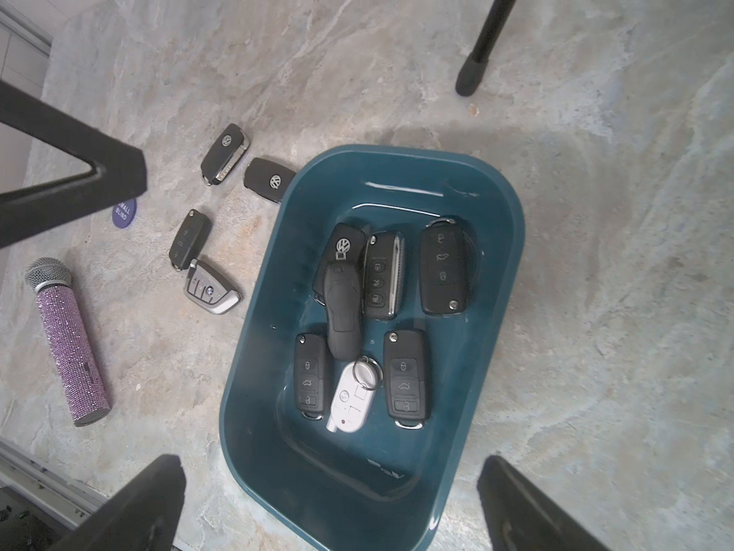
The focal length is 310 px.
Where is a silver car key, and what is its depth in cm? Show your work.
Location: (210, 293)
Edge pixels: (200, 306), (220, 274)
Apparent size = √((220 − 200)² + (306 − 274)²) = 38 px
True size ≈ 3.9 cm
Depth = focal length × true size ÷ apparent size = 310 × 3.9 ÷ 38 = 31.8 cm
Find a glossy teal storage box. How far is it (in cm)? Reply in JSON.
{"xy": [357, 490], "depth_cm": 24.7}
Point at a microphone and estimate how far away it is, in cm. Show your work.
Location: (48, 276)
Edge pixels: (42, 258), (97, 420)
Apparent size = √((97 − 42)² + (420 − 258)²) = 171 px
True size ≈ 24.4 cm
Depth = focal length × true size ÷ apparent size = 310 × 24.4 ÷ 171 = 44.2 cm
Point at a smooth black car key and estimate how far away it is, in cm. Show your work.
Location: (311, 352)
Edge pixels: (293, 376), (332, 376)
Apparent size = 332 − 293 = 39 px
True size ≈ 3.5 cm
Depth = focal length × true size ÷ apparent size = 310 × 3.5 ÷ 39 = 27.8 cm
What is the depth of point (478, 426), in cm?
22.5
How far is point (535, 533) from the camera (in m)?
0.068
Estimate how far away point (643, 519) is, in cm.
18.3
